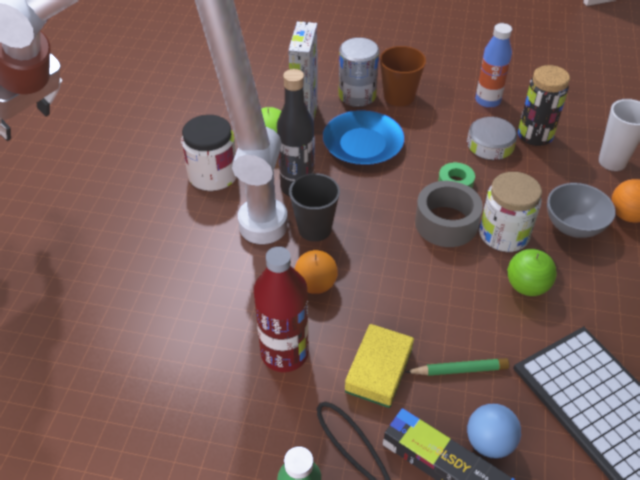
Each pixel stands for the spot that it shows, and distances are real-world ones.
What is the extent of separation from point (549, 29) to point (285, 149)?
756mm

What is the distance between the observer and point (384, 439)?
0.950 meters

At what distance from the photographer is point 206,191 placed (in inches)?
50.18

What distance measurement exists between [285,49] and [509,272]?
726 millimetres

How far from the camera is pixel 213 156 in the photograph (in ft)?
3.977

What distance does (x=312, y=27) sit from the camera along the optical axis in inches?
50.69

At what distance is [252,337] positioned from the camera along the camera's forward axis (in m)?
1.075

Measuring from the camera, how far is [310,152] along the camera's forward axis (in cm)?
120.2

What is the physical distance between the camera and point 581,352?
1037mm

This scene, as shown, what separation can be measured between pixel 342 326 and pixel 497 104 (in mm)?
600

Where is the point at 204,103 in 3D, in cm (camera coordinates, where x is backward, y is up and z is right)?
(-143.5, 26.5, -22.4)

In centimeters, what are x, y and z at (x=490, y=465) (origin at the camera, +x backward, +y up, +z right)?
(-90.7, -27.6, 20.9)

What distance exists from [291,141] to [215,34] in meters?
0.278

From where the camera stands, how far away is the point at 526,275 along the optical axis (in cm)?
108.2

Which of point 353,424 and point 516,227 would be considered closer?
point 353,424

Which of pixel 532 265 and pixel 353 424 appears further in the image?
pixel 532 265

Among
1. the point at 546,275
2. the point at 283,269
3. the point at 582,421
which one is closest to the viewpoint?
the point at 283,269
